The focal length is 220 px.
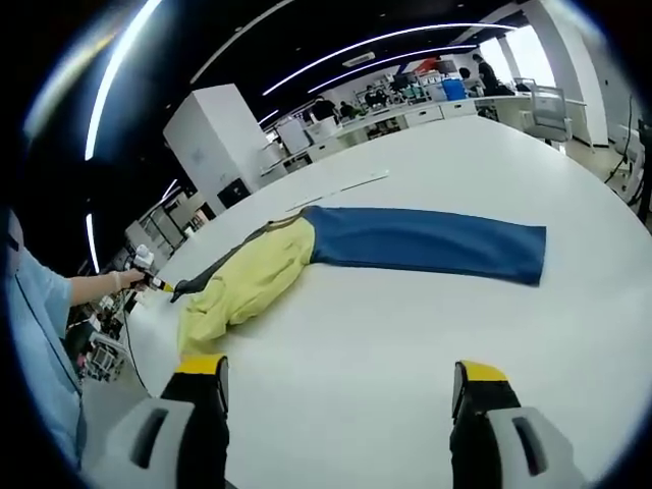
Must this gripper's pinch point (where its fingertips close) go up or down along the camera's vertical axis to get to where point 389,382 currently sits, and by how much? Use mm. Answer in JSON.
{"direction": "down", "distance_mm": 36}

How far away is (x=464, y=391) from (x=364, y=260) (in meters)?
0.196

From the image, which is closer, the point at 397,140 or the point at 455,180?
the point at 455,180

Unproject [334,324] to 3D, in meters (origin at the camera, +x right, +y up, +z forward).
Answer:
(-0.003, -0.063, 0.211)

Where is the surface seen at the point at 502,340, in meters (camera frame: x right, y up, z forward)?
(0.123, -0.059, 0.118)

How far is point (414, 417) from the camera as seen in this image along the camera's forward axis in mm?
112

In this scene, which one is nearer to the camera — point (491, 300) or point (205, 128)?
point (491, 300)

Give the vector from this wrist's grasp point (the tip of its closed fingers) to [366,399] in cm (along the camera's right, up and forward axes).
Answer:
(1.0, -4.9, 1.1)

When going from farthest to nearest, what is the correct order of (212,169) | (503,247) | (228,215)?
(212,169) → (228,215) → (503,247)

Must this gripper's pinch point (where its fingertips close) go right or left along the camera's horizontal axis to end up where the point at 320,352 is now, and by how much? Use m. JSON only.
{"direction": "left", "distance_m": 0.027}

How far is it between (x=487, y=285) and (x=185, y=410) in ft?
0.723

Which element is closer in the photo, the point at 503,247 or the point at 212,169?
the point at 503,247

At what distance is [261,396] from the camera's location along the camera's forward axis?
0.578 feet

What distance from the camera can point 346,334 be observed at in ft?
0.640

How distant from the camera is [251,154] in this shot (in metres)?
2.597

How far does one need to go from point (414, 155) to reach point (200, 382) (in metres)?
0.591

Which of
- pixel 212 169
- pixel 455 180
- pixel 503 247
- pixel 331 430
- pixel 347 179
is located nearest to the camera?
pixel 331 430

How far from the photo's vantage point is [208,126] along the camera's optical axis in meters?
2.026

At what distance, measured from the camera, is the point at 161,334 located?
1.323 ft

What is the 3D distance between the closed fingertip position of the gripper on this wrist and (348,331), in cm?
6.9

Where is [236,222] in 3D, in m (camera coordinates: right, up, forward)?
(-0.425, 0.165, 0.831)

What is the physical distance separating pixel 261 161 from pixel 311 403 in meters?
2.851

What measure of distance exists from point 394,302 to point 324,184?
1.625ft

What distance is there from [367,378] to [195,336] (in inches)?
9.41

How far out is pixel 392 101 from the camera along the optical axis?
13.535 feet

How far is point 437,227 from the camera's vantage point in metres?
0.236

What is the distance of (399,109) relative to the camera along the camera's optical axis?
2070 mm
